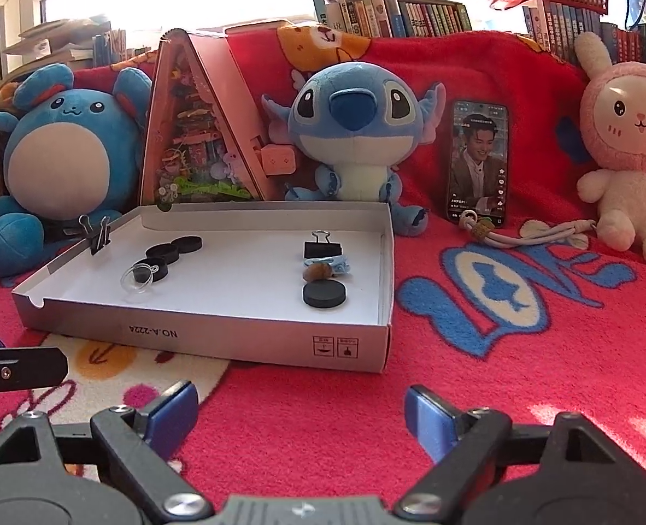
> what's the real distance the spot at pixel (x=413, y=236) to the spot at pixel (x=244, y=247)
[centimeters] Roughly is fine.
18 cm
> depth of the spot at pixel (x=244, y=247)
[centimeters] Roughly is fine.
41 cm
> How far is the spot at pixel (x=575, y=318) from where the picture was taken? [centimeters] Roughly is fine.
28 cm
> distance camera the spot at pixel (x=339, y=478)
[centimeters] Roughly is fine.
18 cm
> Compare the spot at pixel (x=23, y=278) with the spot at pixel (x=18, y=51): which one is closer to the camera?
The spot at pixel (x=23, y=278)
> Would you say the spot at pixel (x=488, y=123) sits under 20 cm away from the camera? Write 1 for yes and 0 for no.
0
